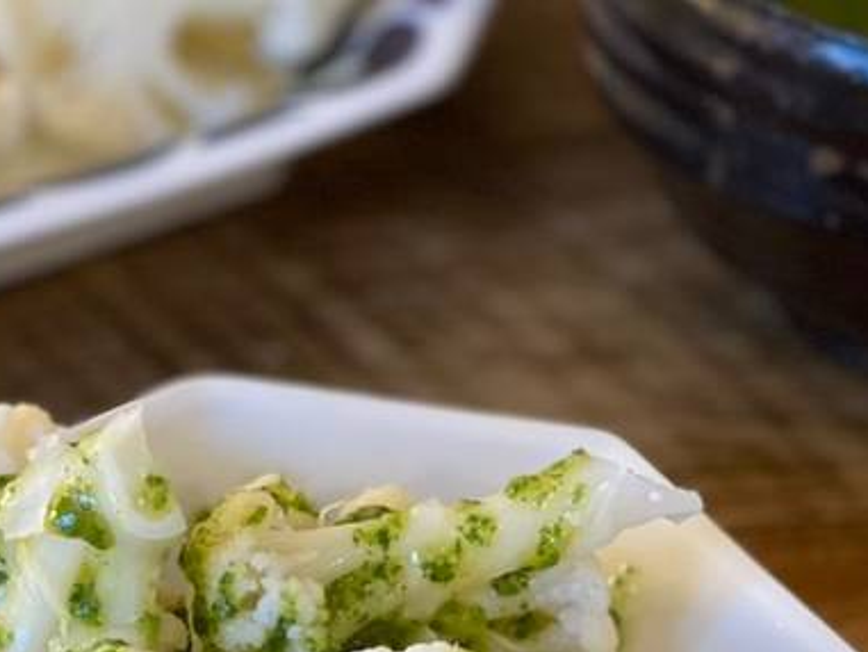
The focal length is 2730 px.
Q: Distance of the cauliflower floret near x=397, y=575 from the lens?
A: The cauliflower floret near x=397, y=575 sits about 33.0cm away.
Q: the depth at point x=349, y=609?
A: Maybe 32.9cm.
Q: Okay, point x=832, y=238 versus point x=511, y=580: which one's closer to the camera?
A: Looks like point x=511, y=580.
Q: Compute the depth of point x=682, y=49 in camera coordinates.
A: Depth: 42.4cm.
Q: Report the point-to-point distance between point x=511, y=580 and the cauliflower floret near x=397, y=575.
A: roughly 1.5cm
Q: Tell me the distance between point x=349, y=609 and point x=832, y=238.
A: Just about 13.4cm.
